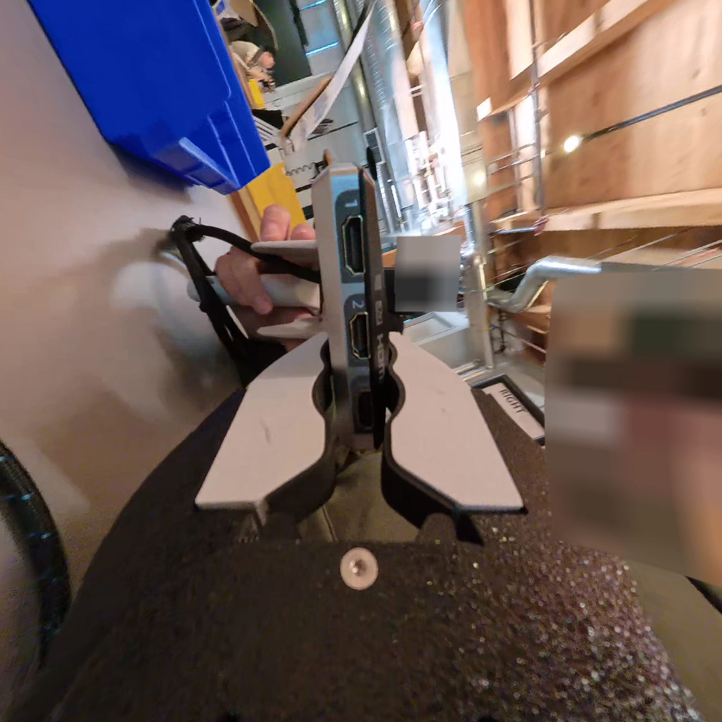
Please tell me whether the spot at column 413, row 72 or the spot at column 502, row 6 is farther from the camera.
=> The spot at column 413, row 72
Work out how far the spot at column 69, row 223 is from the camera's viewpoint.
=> ~0.17 m
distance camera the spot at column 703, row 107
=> ~1.94 m
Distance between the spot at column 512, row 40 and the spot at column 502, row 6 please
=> ~0.35 m
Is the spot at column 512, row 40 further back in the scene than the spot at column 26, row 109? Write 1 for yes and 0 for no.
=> 1
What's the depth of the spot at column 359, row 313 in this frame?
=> ~0.09 m
